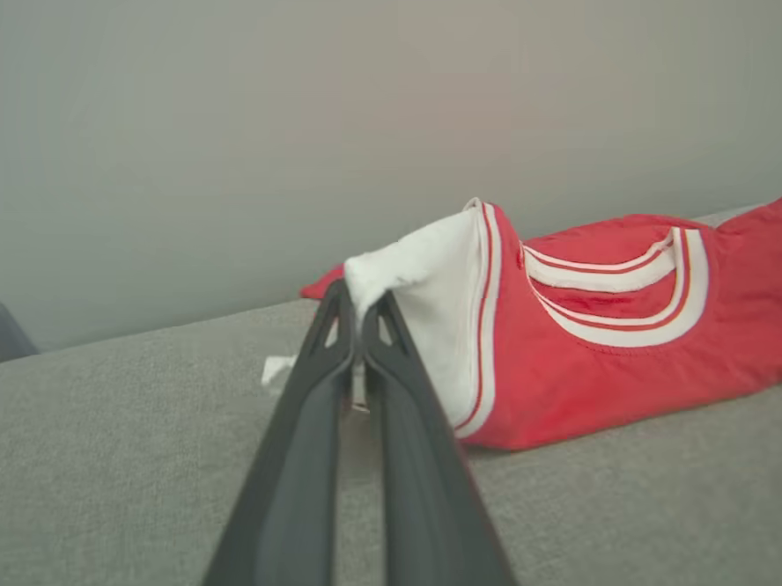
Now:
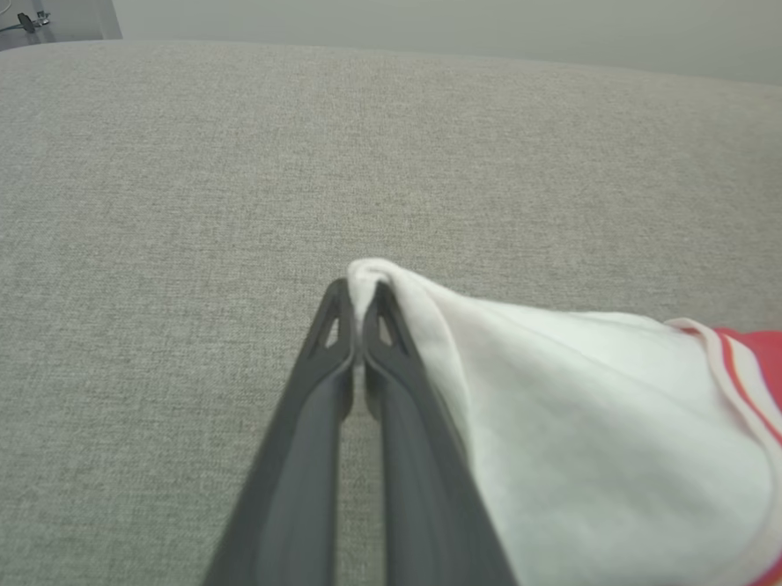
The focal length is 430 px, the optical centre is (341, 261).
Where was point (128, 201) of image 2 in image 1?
out of view
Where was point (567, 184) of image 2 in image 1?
out of view
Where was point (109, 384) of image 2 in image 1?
out of view
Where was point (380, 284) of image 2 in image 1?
moved
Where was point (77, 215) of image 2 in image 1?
out of view
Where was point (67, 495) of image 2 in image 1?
out of view
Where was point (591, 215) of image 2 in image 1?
out of view
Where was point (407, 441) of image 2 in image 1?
on the gripper
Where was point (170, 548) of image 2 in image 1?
out of view
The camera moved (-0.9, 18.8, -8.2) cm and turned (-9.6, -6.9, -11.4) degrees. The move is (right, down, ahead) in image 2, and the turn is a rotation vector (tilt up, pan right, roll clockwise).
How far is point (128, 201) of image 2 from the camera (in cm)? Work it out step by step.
Match in image 1: out of view, so can't triangulate
Depth ≈ 20.5 cm
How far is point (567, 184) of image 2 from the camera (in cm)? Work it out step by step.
Match in image 1: out of view, so can't triangulate
Depth ≈ 22.4 cm
